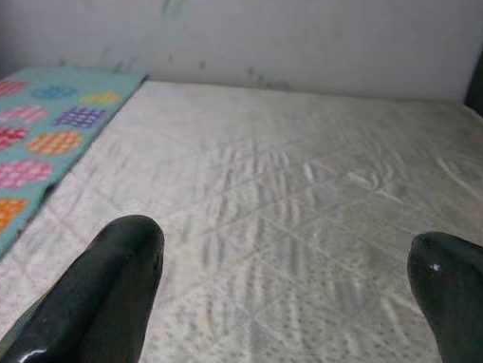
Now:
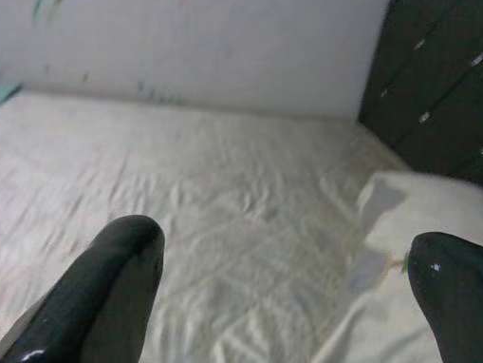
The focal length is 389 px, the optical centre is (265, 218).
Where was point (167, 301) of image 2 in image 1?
[331, 262]
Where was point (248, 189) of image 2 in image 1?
[373, 167]
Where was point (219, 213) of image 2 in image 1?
[353, 188]
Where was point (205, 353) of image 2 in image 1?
[377, 306]
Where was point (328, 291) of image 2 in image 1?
hidden
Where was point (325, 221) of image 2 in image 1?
[454, 198]
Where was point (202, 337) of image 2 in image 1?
[370, 293]
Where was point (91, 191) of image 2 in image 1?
[235, 166]
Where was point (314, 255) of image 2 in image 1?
[451, 228]
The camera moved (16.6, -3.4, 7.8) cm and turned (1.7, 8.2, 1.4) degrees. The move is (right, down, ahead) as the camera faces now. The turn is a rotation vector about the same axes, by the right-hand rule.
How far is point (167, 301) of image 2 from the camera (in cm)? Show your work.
Same point in image 1: (331, 262)
Lens distortion: small
Corrected for the turn = (331, 262) rotated by (-1.7, -8.2, -1.4) degrees = (276, 272)
Parallax in x = 276 − 167 = 109 px
Pixels from centre = 276 − 265 = 11 px
Depth = (focal length × move right − pixels from centre × move ahead) / parallax = (389 × 16.6 − 11 × 7.8) / 109 = (6457.4 − 85.8) / 109 = 6371.6 / 109 = 58.5 cm
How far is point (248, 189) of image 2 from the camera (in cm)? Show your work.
Same point in image 1: (373, 167)
Lens distortion: small
Corrected for the turn = (373, 167) rotated by (-1.7, -8.2, -1.4) degrees = (314, 178)
Parallax in x = 314 − 248 = 66 px
Pixels from centre = 314 − 265 = 49 px
Depth = (focal length × move right − pixels from centre × move ahead) / parallax = (389 × 16.6 − 49 × 7.8) / 66 = (6457.4 − 382.2) / 66 = 6075.2 / 66 = 92.0 cm
